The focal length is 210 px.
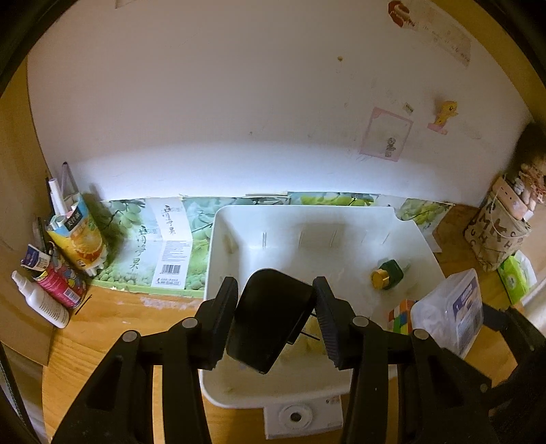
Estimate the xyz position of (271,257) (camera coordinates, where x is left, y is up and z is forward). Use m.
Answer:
(0.002, -0.047, 0.338)

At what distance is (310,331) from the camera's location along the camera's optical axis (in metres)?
0.225

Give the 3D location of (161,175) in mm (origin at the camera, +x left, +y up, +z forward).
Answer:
(154, 74, 255)

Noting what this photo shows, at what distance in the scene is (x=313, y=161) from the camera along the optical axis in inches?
10.46

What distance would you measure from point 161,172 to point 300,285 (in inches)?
9.70

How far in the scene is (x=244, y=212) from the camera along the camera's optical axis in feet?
0.964

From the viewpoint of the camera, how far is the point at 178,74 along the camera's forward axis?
0.166 m

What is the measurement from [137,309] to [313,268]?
0.286m

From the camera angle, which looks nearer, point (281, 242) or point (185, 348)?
point (185, 348)

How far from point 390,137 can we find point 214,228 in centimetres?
27.0

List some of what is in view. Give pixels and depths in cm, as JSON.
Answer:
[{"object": "wooden desk", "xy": [113, 321], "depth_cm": 22.9}]

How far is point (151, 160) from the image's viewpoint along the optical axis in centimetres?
23.7

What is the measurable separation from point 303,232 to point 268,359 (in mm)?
250

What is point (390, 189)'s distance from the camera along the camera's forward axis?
305 millimetres

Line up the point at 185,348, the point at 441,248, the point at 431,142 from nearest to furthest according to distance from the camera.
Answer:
the point at 185,348
the point at 431,142
the point at 441,248

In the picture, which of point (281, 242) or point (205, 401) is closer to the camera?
point (205, 401)

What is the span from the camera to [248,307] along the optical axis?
0.341 ft

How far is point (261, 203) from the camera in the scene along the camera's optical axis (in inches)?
11.74
